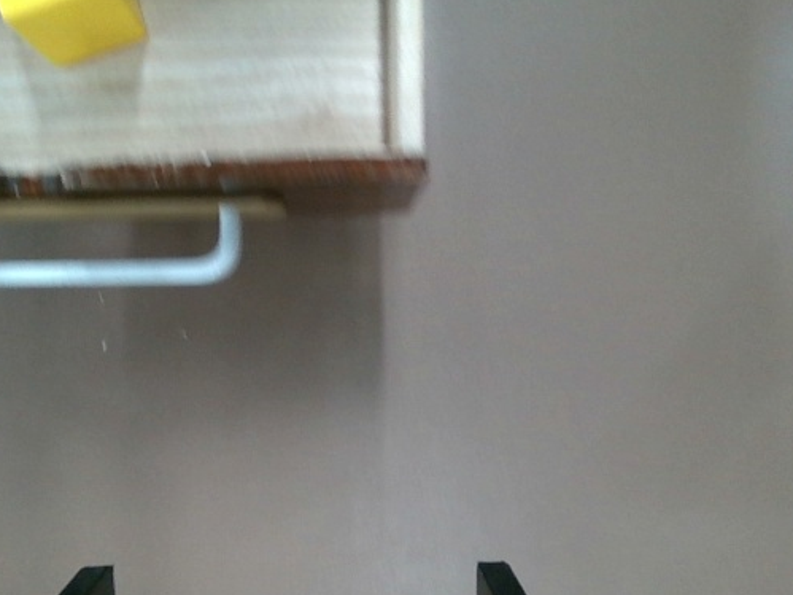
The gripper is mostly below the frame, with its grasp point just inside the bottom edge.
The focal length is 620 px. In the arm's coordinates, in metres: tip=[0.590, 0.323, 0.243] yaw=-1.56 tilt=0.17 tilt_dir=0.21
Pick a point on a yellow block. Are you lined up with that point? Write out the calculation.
Yellow block: pixel (77, 13)
Spot straight below the gripper: (331, 459)
Error right in the picture ~ -0.101 m
Error up in the picture ~ 0.212 m
Picture right, in the arm's axes = (cos(yaw), sin(yaw)) = (cos(-1.56), sin(-1.56)) = (0.011, -1.000)
Picture up, in the arm's axes = (-sin(yaw), cos(yaw)) = (1.000, 0.011)
Move = error right * picture right + error up * picture up = -0.101 * (0.011, -1.000) + 0.212 * (1.000, 0.011) = (0.211, 0.103) m
Target = tip + move = (0.590, 0.323) + (0.211, 0.103) = (0.801, 0.426) m
Distance to move = sqrt(0.211**2 + 0.103**2) = 0.235 m
Lined up (within 0.02 m)? 0.235 >= 0.02, so no
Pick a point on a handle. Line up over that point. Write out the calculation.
Handle: pixel (201, 269)
Spot straight below the gripper: (331, 459)
Error right in the picture ~ -0.048 m
Error up in the picture ~ 0.100 m
Picture right, in the arm's axes = (cos(yaw), sin(yaw)) = (cos(-1.56), sin(-1.56)) = (0.011, -1.000)
Picture up, in the arm's axes = (-sin(yaw), cos(yaw)) = (1.000, 0.011)
Move = error right * picture right + error up * picture up = -0.048 * (0.011, -1.000) + 0.100 * (1.000, 0.011) = (0.099, 0.049) m
Target = tip + move = (0.590, 0.323) + (0.099, 0.049) = (0.689, 0.372) m
Distance to move = sqrt(0.099**2 + 0.049**2) = 0.110 m
Already lined up (within 0.02 m)? 0.110 >= 0.02, so no
